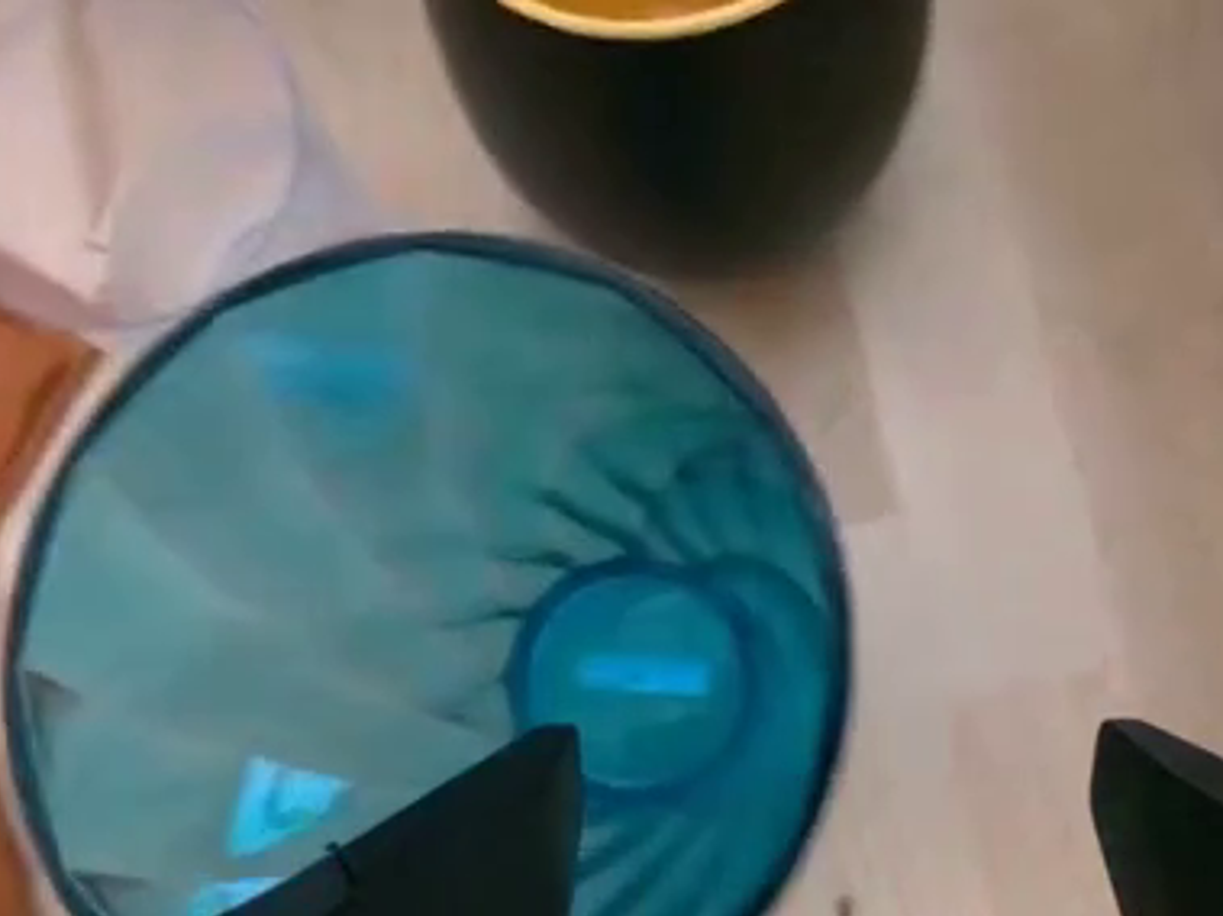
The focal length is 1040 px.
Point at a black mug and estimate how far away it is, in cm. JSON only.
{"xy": [688, 130], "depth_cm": 18.6}
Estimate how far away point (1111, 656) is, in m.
0.25
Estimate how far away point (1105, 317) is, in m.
0.26
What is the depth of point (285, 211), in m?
0.28
